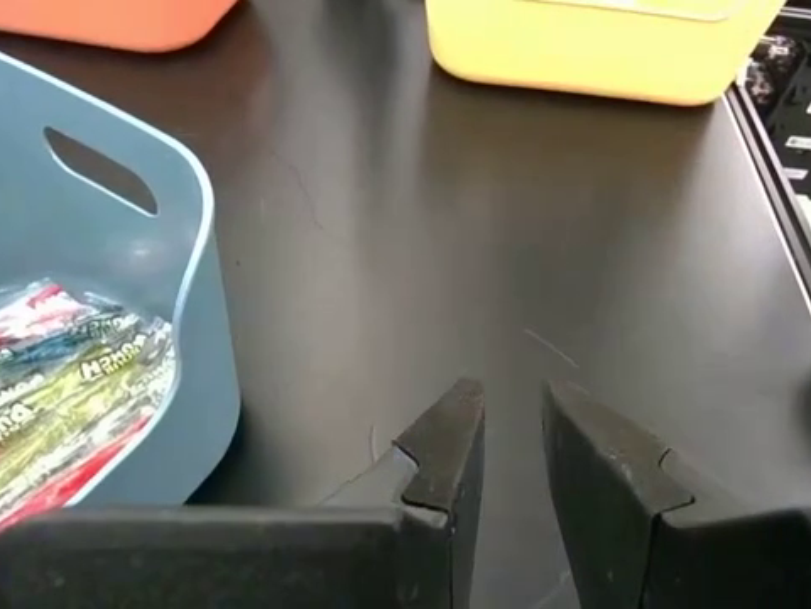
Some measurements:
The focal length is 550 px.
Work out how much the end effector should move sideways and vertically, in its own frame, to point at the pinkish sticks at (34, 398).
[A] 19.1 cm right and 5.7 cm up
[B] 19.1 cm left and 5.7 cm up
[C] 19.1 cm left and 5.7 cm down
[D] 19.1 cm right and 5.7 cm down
C
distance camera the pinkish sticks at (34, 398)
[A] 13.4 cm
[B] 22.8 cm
B
